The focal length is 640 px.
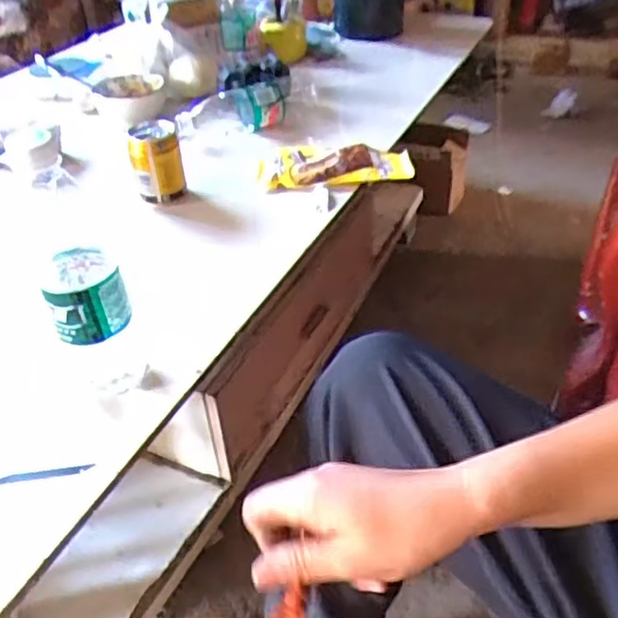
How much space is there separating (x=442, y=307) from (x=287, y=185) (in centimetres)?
56.0

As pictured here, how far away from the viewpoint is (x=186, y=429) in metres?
0.87

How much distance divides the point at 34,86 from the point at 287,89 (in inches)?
17.29

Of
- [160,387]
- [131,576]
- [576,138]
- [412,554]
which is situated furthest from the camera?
[576,138]

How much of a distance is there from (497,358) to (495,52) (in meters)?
1.54

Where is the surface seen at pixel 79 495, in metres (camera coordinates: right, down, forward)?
(-0.174, 0.141, 0.485)

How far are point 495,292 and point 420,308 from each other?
6.96 inches

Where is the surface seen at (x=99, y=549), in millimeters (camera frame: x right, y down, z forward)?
(-267, 307, 818)

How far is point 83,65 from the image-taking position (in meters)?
1.23

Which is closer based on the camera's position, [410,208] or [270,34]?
[270,34]

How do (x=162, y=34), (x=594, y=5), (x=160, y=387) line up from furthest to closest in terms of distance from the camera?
(x=594, y=5), (x=162, y=34), (x=160, y=387)

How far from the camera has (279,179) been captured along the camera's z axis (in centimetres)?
84.7

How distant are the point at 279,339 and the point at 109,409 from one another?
42.3 cm

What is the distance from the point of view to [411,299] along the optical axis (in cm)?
130.4

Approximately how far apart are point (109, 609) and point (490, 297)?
0.92m

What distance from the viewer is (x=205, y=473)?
908 millimetres

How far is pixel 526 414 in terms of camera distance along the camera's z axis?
0.51m

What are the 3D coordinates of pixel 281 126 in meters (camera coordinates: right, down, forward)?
(-0.043, -0.285, 1.001)

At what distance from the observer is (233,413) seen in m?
0.93

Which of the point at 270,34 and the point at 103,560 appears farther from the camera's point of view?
the point at 270,34

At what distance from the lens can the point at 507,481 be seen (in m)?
0.35

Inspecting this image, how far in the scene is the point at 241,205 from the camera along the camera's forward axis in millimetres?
824
